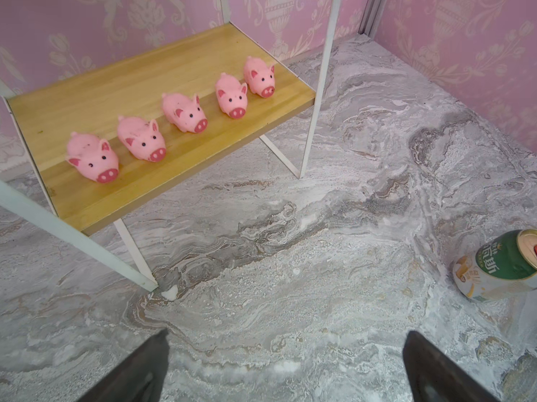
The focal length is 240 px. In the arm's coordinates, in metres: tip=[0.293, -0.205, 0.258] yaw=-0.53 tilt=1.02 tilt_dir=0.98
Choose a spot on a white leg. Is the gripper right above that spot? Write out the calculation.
White leg: at (18, 202)
Where the gripper would land: (268, 358)
Error right in the image ≈ -0.167 m
Error up in the image ≈ 0.077 m
Image right, in the arm's axes = (cos(yaw), sin(yaw)) = (cos(-0.53), sin(-0.53)) = (0.863, -0.506)
Image up, in the arm's axes = (-sin(yaw), cos(yaw)) = (0.506, 0.863)
Move = error right × image right + error up × image up = -0.167 × (0.863, -0.506) + 0.077 × (0.506, 0.863) = (-0.105, 0.151) m
Goal = tip + move = (0.293, -0.205) + (-0.105, 0.151) = (0.188, -0.054) m
Distance to move = √((-0.105)² + 0.151²) = 0.184 m
Lined up (within 0.02 m)? 0.184 ≥ 0.02, so no
